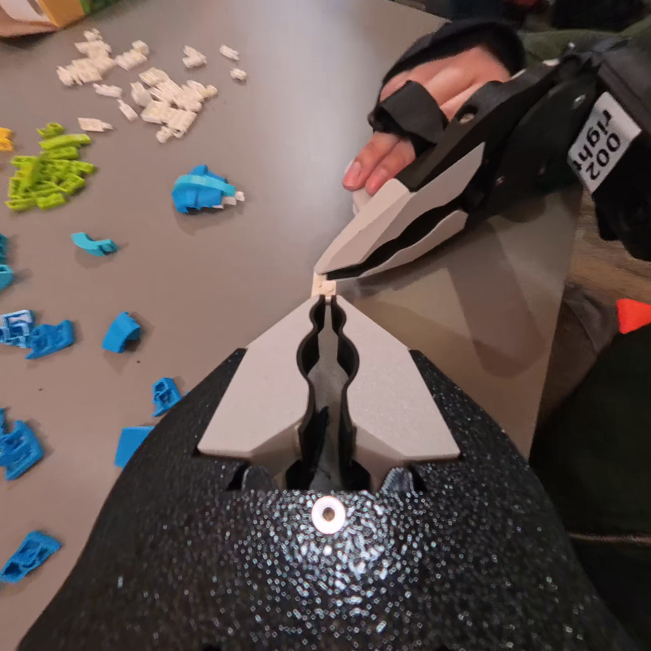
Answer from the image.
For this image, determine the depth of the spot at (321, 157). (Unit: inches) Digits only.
9.5
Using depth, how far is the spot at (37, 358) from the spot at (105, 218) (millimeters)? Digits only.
108
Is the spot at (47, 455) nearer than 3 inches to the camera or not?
No
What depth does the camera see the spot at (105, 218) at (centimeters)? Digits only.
20.3
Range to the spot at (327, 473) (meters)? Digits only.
0.148
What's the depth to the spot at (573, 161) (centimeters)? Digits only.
16.1
